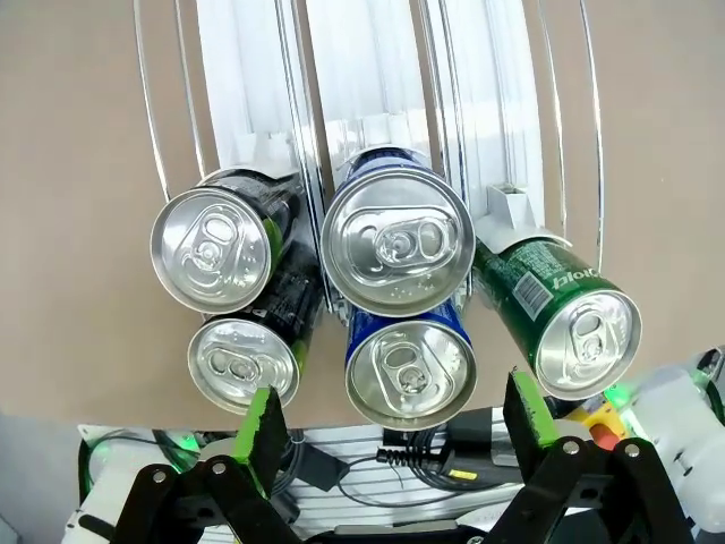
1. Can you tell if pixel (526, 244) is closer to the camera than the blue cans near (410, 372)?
No
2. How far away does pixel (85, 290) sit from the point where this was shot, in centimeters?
Pixel (85, 290) sits about 30.2cm away.
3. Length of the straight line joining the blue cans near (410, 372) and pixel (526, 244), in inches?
That's roughly 3.9in.
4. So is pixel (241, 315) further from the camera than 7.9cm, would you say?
Yes
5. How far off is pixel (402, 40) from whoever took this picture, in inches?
Its depth is about 8.9in.
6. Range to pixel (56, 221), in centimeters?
The depth is 27.9cm.
